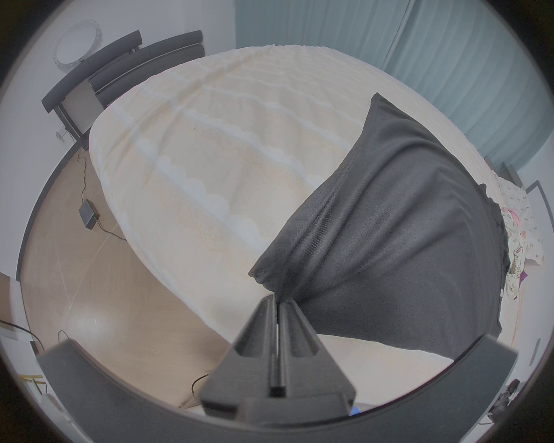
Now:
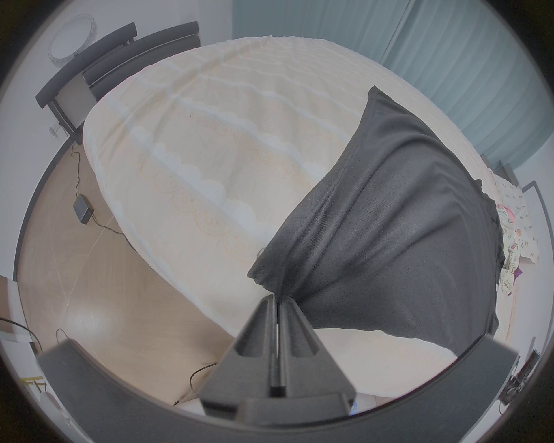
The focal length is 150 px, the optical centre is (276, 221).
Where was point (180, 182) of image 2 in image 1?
[185, 196]
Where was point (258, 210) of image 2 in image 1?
[261, 226]
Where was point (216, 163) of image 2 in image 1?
[220, 177]
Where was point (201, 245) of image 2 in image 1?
[205, 259]
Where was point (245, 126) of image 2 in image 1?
[248, 139]
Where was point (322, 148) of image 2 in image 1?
[325, 160]
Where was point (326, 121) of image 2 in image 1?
[329, 133]
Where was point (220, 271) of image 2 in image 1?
[224, 286]
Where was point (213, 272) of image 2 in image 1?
[217, 286]
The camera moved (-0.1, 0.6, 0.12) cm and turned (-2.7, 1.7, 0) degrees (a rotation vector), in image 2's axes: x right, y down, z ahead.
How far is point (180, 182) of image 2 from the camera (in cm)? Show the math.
Match in image 1: (185, 196)
Lens distortion: too large to triangulate
Depth by eye ~ 10.9 cm
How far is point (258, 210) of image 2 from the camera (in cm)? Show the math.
Match in image 1: (261, 226)
Lens distortion: small
With the camera's turn undone = (261, 226) rotated by (2.7, -1.7, 0) degrees = (256, 219)
Disparity in y = 219 - 210 = 9 px, too small to triangulate
Depth by eye ~ 11.0 cm
